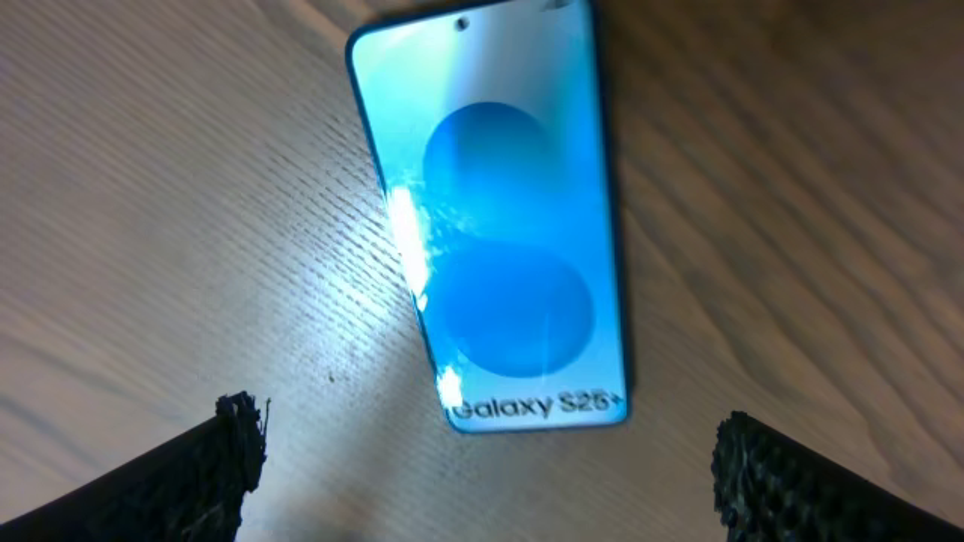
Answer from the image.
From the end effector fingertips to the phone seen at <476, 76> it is 10.7 cm.
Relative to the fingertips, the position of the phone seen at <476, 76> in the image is higher.
